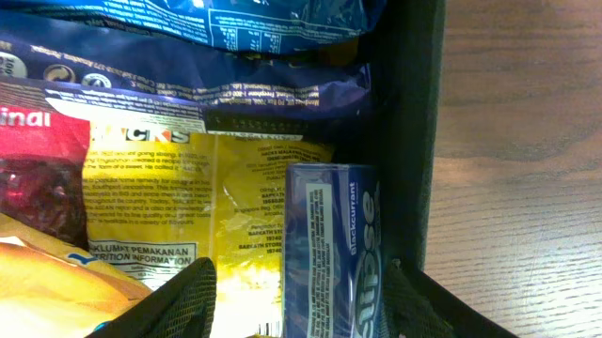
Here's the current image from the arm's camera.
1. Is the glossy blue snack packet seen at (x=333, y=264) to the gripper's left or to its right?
Going by the photo, right.
